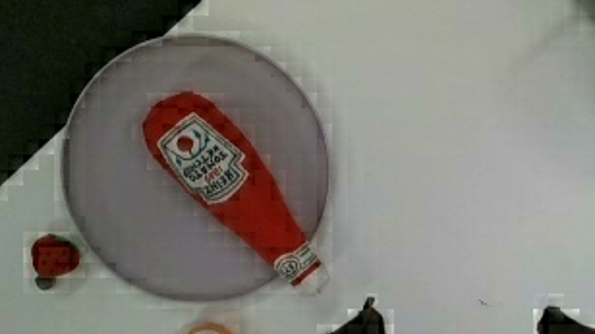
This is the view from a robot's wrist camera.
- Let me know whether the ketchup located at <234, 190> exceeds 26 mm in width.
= yes
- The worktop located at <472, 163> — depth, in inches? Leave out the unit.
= 21.8
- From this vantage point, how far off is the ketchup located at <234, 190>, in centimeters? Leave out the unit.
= 50.8
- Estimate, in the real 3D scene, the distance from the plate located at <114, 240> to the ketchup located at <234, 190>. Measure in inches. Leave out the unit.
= 5.2
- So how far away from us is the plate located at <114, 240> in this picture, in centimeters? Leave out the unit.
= 55.1
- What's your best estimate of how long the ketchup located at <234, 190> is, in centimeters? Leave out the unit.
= 21.1
